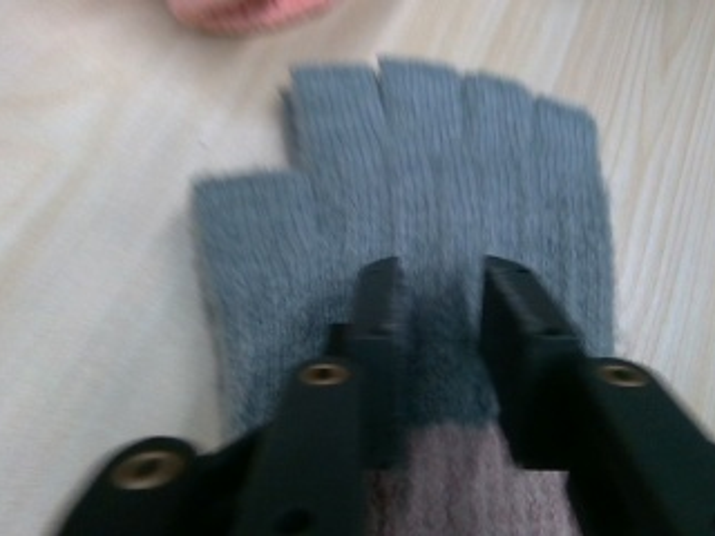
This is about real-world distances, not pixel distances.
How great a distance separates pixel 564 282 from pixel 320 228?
2.67 inches

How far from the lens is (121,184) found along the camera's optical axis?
0.138 m

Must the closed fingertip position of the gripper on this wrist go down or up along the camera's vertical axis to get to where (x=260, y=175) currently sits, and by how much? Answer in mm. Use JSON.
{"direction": "up", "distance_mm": 31}

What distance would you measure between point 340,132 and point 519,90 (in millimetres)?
66

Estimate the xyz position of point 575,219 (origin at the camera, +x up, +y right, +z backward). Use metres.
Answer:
(0.014, 0.065, -0.139)

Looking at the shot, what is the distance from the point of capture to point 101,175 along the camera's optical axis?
13.8cm

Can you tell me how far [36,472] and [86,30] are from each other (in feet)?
0.405

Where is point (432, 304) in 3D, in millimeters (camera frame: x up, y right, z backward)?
(-9, 19, -119)

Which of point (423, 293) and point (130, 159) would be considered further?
point (130, 159)

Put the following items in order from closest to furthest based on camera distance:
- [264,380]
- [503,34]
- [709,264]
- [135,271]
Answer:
[264,380] → [135,271] → [709,264] → [503,34]

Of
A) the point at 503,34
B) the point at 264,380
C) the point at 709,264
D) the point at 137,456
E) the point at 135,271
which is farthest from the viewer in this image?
the point at 503,34

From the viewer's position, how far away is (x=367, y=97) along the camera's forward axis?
141mm

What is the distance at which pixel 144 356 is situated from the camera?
12.5 centimetres

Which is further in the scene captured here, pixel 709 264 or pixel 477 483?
pixel 709 264

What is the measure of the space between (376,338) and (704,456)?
45 mm

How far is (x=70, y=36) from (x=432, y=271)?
0.128 m

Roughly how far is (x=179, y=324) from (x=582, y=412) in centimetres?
9.9

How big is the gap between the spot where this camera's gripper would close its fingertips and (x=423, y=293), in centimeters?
0.8

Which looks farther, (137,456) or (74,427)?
(74,427)

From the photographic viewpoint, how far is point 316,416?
0.205 ft

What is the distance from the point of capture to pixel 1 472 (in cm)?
11.4

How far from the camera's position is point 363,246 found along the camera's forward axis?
122 mm

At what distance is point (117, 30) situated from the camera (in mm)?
154

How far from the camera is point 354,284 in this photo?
0.117 meters

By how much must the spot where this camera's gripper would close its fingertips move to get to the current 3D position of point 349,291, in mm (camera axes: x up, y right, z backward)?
(2, -21, -4)

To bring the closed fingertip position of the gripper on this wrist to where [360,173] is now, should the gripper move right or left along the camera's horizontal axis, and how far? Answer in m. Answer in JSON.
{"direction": "left", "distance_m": 0.019}

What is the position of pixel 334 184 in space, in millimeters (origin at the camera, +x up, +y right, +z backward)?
(22, -6, -127)
